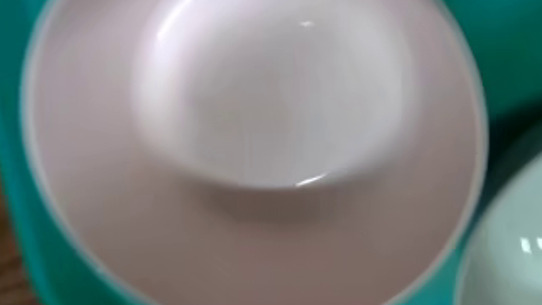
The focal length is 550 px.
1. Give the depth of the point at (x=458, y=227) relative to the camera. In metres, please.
0.144 m.
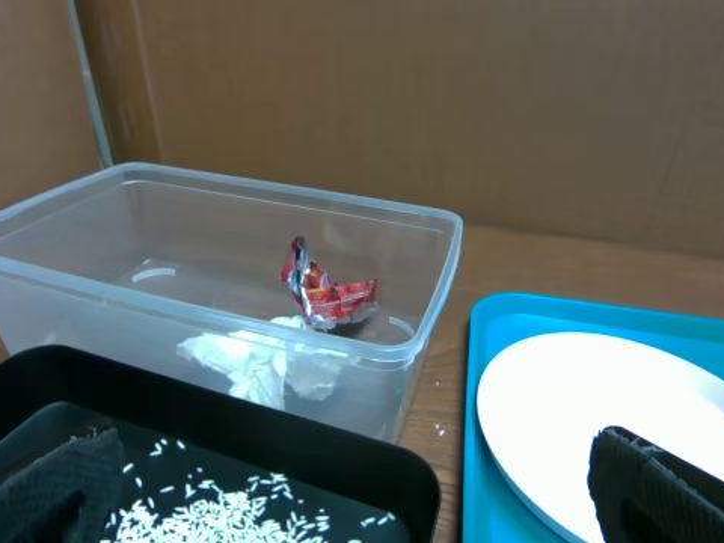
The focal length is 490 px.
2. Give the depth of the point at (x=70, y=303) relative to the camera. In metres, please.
0.290 m.
